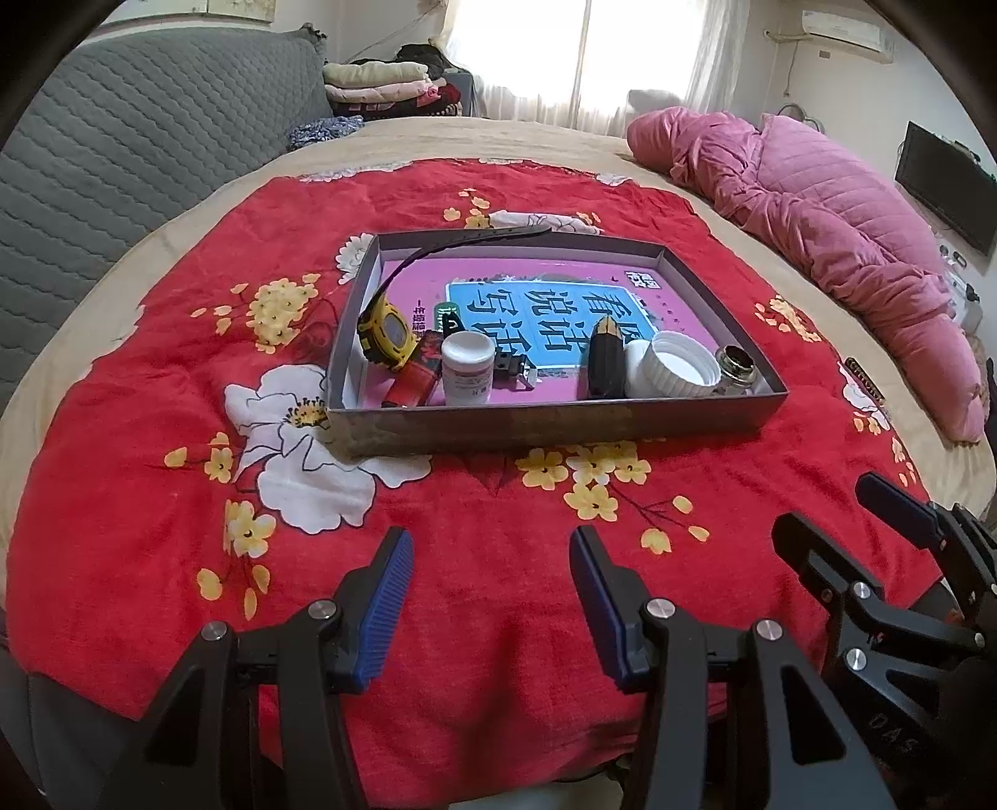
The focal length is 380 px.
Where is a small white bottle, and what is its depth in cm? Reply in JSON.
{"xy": [468, 352], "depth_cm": 18.7}
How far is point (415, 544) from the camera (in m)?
0.173
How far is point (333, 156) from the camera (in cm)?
68.6
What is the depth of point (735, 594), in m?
0.162
